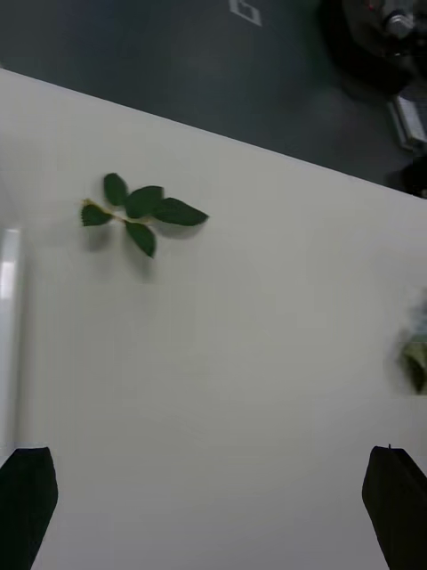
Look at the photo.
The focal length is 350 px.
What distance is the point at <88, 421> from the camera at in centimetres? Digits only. 28.9
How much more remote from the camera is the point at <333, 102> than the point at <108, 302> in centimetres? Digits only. 185.9
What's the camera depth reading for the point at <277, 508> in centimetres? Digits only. 34.1
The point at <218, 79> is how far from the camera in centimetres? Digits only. 172.2
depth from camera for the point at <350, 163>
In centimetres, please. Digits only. 205.8
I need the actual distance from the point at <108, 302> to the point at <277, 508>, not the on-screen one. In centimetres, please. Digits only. 26.1
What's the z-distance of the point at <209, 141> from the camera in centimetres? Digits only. 47.0
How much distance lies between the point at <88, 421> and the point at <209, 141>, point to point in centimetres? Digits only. 37.1
